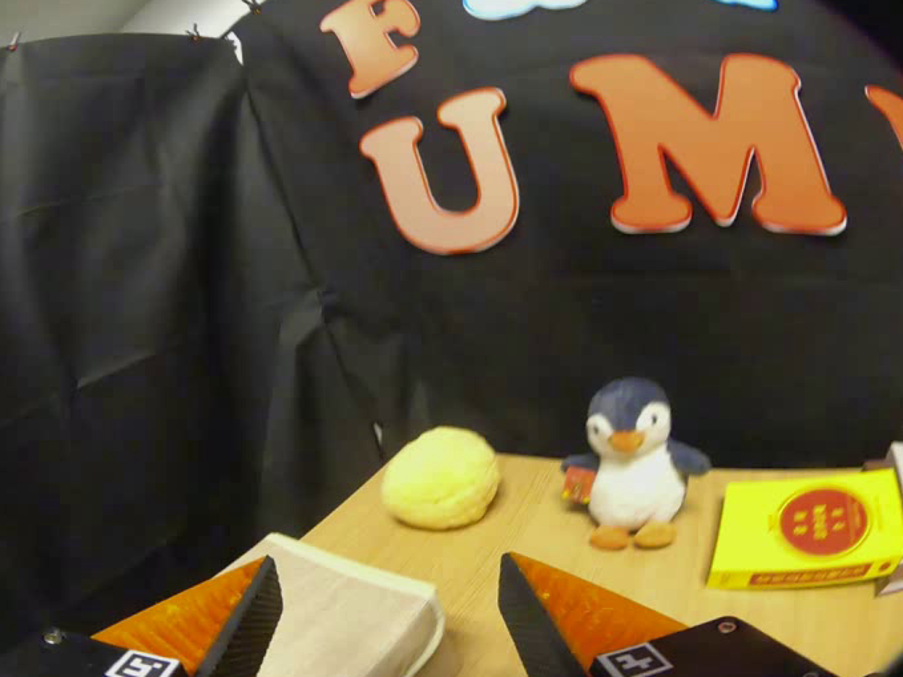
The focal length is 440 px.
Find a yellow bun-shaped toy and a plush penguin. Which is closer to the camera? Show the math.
Yellow bun-shaped toy: at (440, 474), depth ≈ 58.8 cm
Plush penguin: at (641, 463), depth ≈ 46.2 cm
Depths: 46.2 < 58.8
Closer: plush penguin
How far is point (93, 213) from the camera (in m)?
0.683
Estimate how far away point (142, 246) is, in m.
0.773
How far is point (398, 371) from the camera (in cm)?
107.4
